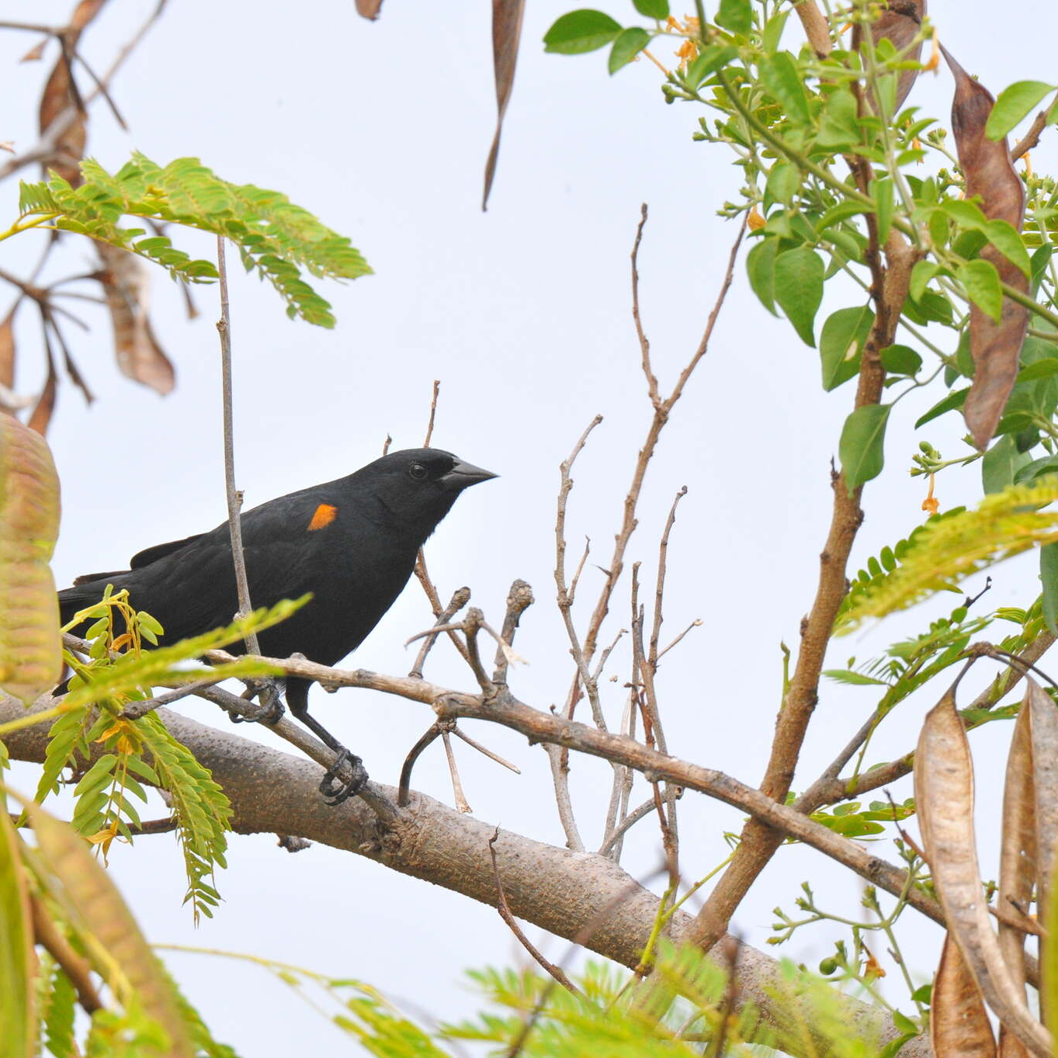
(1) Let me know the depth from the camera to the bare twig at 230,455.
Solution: 79 cm.
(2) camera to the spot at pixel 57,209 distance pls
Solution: 67 cm.
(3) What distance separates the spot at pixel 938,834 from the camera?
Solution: 59 cm.
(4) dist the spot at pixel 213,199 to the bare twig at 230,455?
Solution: 15 cm.
